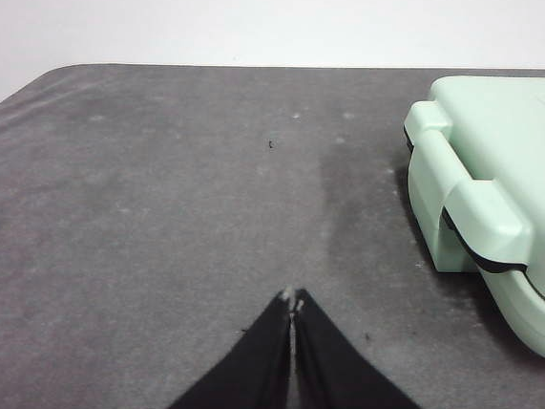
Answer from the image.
The dark table at (172,210) — depth? Use centimetres. Answer in JSON.
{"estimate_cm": 36.1}
What's the camera depth reading for the flat griddle at (514,182)? Use centimetres. Answer in JSON.
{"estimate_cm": 23.0}
How distant is the dark table at (172,210) from the spot at pixel (528,91)? Use centimetres. Answer in JSON.
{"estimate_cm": 30.2}
Depth to the spot at pixel (528,91), please. Use centimetres. Answer in JSON.
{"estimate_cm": 33.6}
